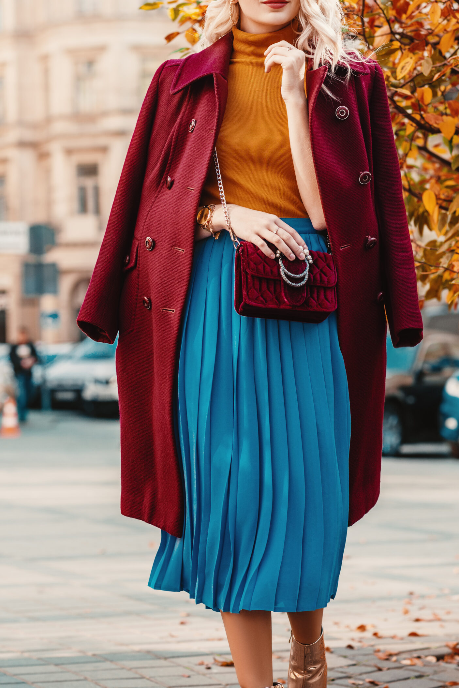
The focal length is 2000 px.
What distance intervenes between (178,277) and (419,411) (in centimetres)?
1974

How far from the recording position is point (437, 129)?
664cm

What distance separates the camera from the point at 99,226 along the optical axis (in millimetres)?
70608

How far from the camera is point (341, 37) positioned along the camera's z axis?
5018 mm

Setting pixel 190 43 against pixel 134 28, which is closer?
pixel 190 43

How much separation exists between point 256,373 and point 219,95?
2.29 feet

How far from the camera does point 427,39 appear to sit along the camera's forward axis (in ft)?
21.9

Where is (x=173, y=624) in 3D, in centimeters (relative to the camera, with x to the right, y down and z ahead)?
(-24, 120, 853)

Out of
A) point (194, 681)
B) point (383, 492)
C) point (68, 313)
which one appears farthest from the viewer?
point (68, 313)

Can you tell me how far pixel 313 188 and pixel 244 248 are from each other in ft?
0.97

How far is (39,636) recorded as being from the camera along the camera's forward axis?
26.4 ft

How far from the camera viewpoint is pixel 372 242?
4.99 m

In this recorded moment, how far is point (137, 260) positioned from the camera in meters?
5.18

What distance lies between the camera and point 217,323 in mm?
4903

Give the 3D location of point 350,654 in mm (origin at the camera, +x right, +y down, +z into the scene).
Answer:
(463, 1188, 7640)

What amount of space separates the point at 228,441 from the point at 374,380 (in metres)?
0.56

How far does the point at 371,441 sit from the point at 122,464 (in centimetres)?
66

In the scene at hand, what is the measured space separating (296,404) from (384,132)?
31.7 inches

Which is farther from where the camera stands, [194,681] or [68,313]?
[68,313]

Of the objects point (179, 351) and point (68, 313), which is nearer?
point (179, 351)

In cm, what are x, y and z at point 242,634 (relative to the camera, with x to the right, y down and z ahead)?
(3, 70, 479)

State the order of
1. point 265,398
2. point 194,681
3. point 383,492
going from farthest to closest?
1. point 383,492
2. point 194,681
3. point 265,398

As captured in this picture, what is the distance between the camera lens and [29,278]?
34.9 meters
